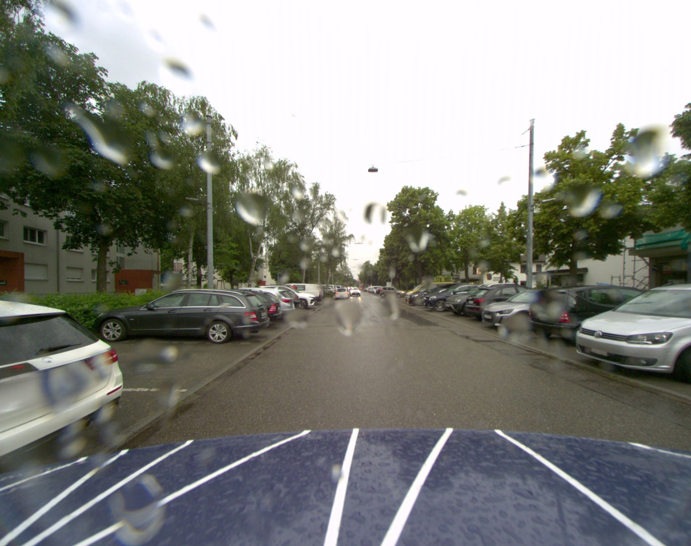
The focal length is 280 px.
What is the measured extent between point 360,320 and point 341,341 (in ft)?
16.5

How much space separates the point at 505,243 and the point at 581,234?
8.51 meters

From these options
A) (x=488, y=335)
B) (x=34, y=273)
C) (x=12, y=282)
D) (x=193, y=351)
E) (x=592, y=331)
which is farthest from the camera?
(x=34, y=273)

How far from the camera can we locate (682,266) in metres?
16.3

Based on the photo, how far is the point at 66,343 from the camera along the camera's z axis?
2794 millimetres

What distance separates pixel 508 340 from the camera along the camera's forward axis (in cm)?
844

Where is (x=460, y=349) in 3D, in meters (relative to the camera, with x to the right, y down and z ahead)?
(3.14, 2.08, 7.25)

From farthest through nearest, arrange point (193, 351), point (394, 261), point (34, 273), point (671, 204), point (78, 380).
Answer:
point (394, 261), point (34, 273), point (671, 204), point (193, 351), point (78, 380)

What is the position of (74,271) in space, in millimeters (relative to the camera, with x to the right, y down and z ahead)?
(-23792, -61, 25472)

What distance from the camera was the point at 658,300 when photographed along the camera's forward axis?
5566 mm

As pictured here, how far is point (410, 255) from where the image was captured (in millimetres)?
31353

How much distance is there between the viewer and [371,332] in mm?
10080

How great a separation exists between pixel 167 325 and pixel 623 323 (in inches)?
410

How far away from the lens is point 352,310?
61.0 feet

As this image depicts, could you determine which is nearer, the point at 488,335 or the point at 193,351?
the point at 193,351

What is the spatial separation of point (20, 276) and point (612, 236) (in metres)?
34.9

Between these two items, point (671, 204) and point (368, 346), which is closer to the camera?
point (368, 346)

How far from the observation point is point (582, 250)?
17.4 meters

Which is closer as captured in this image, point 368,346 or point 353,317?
point 368,346

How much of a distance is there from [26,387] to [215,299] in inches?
222

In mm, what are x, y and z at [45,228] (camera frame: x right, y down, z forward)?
(-22982, -3326, 22556)

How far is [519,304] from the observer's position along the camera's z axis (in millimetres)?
7768

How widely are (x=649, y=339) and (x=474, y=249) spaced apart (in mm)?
30847
